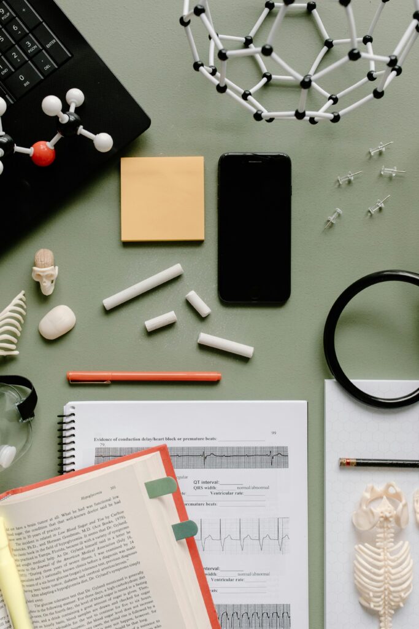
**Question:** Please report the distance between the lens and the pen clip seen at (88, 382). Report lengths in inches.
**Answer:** 30.7 in

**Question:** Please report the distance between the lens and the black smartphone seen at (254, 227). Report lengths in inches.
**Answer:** 30.4 in

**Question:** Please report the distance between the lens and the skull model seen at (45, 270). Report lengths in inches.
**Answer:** 30.2 in

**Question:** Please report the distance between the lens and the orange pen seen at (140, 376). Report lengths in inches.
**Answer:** 30.5 in

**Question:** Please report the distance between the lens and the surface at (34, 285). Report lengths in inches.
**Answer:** 30.9 in

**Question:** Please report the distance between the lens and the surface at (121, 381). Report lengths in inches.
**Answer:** 30.7 in

